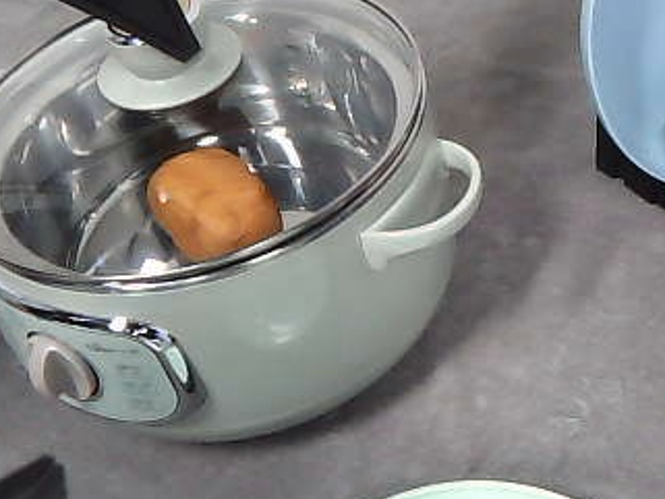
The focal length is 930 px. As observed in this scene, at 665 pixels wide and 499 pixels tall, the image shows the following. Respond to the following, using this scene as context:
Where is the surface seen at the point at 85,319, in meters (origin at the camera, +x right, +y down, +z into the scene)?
(-0.108, 0.031, 0.418)

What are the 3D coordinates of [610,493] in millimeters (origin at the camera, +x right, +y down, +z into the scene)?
(131, 116, 436)

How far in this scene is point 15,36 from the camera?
2.790 feet

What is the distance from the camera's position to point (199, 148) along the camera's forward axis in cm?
57.3

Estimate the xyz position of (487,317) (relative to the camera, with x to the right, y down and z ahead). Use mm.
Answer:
(88, 39, 525)

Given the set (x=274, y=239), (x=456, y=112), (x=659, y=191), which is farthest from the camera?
(x=456, y=112)

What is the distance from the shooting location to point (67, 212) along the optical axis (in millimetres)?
537

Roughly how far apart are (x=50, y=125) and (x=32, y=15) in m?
0.385

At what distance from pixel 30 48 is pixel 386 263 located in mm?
520

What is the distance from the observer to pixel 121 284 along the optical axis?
0.406 m

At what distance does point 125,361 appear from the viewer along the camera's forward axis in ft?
1.386

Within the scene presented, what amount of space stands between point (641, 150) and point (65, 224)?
327mm

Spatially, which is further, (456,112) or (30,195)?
(456,112)

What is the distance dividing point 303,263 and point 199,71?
11.2 cm

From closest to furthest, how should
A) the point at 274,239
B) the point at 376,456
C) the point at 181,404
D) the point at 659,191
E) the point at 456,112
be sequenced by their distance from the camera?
the point at 274,239
the point at 181,404
the point at 376,456
the point at 659,191
the point at 456,112

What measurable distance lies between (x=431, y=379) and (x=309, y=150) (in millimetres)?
163

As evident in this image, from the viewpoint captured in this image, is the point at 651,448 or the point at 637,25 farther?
the point at 637,25

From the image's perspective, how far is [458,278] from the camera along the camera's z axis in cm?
55.0

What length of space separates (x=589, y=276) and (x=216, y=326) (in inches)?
9.16

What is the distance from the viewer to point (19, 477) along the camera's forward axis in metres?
0.104

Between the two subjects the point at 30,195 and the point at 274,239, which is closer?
the point at 274,239

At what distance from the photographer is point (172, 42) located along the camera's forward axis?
441 mm

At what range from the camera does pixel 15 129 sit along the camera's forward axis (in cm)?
51.6
